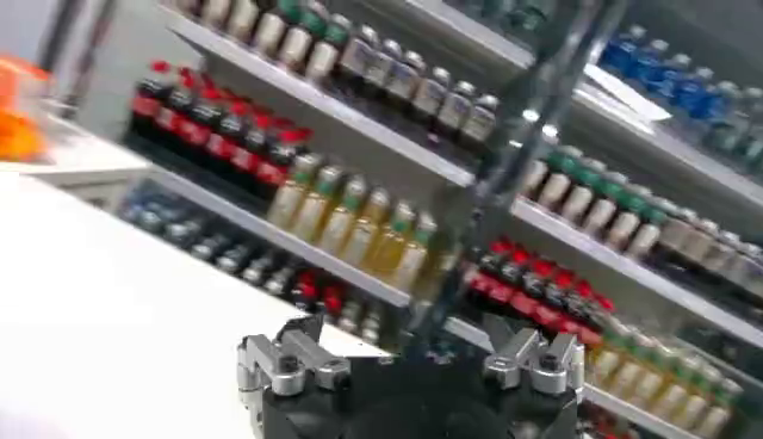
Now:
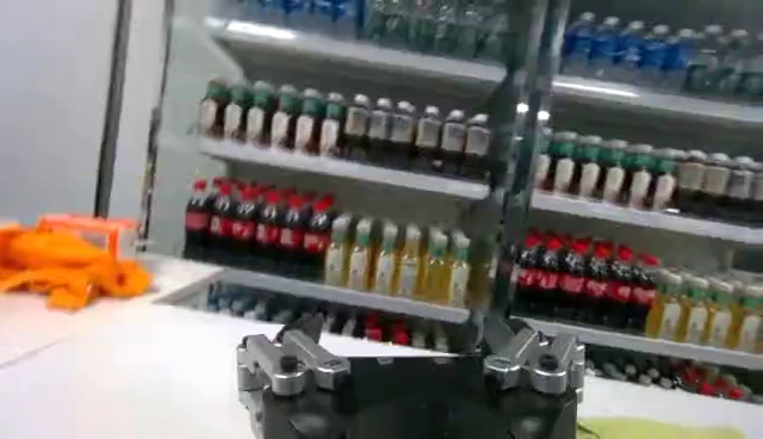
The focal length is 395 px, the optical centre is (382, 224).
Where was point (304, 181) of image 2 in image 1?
[283, 107]
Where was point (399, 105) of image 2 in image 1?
[408, 55]
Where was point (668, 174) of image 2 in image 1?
[654, 225]
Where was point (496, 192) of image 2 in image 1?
[480, 185]
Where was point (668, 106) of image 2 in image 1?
[681, 155]
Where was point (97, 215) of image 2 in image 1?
[43, 67]
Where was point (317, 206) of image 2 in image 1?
[287, 136]
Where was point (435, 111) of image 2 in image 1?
[445, 76]
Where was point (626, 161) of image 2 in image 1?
[619, 198]
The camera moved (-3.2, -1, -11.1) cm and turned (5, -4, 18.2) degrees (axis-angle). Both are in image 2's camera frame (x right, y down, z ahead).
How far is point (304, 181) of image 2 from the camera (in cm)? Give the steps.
Match in image 1: (283, 107)
Lens distortion: small
Corrected for the turn = (283, 107) rotated by (-5, 4, -18.2) degrees = (288, 176)
Disparity in x = 288 - 304 = -16 px
Pixels from centre = 288 - 382 = -94 px
Depth = (focal length * move right - pixels from centre * move ahead) / disparity = (395 * (-3.2) - (-94) * (-11.1)) / (-16) = (-1264 - 1043.4) / (-16) = -2307.4 / (-16) = 144.2 cm
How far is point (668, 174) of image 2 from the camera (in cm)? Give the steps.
Match in image 1: (654, 225)
Lens distortion: small
Corrected for the turn = (654, 225) rotated by (-5, 4, -18.2) degrees = (686, 166)
Disparity in x = 686 - 668 = 18 px
Pixels from centre = 686 - 382 = 304 px
Depth = (focal length * move right - pixels from centre * move ahead) / disparity = (395 * (-3.2) - 304 * (-11.1)) / 18 = (-1264 - (-3374.4)) / 18 = 2110.4 / 18 = 117.2 cm
